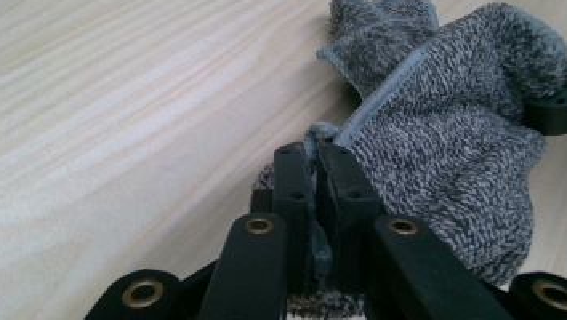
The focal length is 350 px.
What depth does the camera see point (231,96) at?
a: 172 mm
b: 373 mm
a
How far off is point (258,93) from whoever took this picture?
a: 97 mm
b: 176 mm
b
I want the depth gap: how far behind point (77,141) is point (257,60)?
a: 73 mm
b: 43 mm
b
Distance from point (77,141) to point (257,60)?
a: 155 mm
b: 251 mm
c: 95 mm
c
